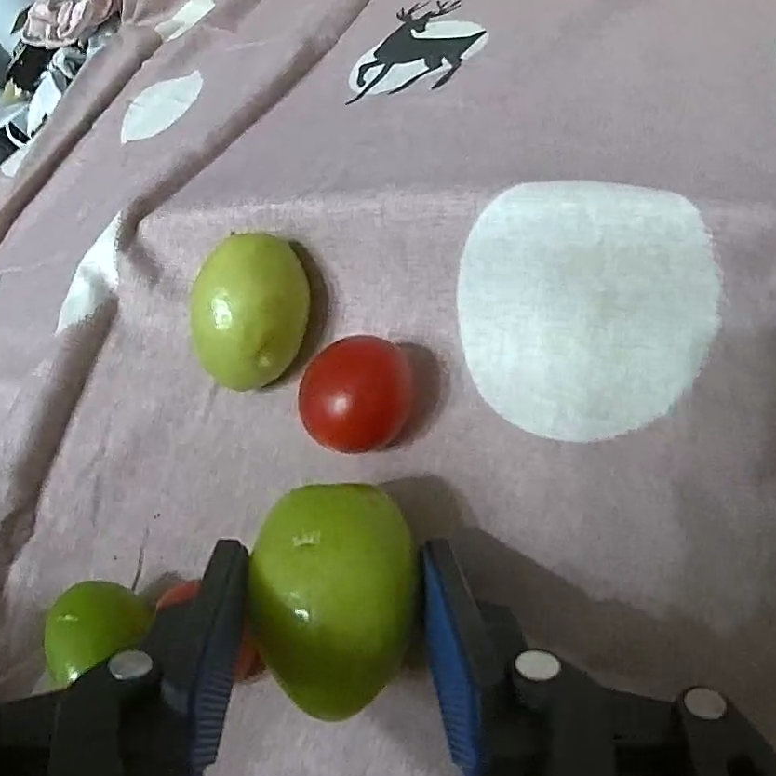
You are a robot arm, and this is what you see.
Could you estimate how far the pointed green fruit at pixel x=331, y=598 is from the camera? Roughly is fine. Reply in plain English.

The pointed green fruit at pixel x=331, y=598 is at a depth of 0.10 m.

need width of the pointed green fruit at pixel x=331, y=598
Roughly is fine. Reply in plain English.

The span of the pointed green fruit at pixel x=331, y=598 from edge to edge is 0.03 m.

